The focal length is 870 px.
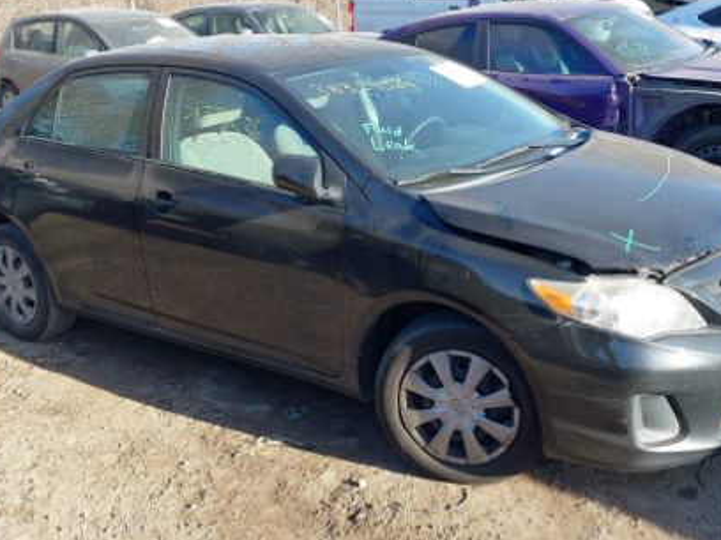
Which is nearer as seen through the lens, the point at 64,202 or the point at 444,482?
the point at 444,482

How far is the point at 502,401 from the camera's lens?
315 cm

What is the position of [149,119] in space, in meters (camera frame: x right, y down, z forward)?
(-0.98, -0.70, 4.08)

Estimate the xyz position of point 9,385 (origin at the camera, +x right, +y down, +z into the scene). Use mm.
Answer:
(-1755, 578, 4482)

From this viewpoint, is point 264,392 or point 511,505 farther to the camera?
point 264,392

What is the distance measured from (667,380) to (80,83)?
10.5ft

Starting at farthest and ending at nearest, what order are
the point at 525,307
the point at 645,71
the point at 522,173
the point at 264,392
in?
the point at 645,71 → the point at 264,392 → the point at 522,173 → the point at 525,307

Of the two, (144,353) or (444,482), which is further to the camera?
(144,353)

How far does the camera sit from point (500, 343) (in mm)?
3075

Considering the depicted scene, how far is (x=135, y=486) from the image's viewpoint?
356 centimetres

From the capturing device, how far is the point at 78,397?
169 inches

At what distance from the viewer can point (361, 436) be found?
3774mm

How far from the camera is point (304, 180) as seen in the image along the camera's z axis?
11.1 ft

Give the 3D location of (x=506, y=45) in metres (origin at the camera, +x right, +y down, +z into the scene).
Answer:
(1.22, -1.88, 7.19)

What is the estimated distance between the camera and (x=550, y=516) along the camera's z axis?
3.18 metres

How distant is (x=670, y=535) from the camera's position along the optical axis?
3.03 meters

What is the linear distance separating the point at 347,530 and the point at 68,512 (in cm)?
110

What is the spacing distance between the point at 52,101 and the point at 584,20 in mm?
4334

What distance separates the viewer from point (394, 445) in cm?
345

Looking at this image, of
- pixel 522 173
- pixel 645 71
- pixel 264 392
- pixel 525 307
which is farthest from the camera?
pixel 645 71

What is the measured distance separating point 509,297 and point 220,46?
205cm

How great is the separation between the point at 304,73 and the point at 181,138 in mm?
652

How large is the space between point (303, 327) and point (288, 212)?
0.48 m
